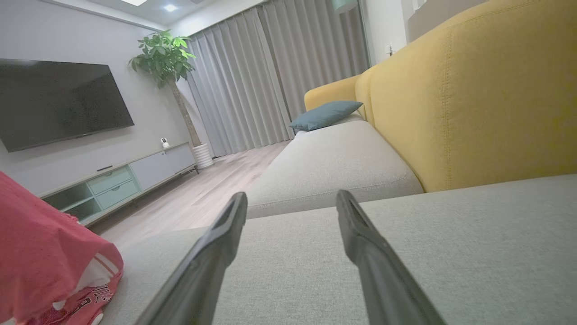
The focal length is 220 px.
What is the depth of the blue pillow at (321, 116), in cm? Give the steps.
Physical size ≈ 52.4 cm
Endpoints: (295, 129), (356, 101)
Apparent size = √((356 - 295)² + (129 - 101)²) = 67 px
Depth = focal length · physical size / apparent size = 220 · 52.4 / 67 = 172.1 cm
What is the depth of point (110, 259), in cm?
37.2
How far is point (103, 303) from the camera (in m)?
0.333
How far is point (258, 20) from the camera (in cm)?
333.2
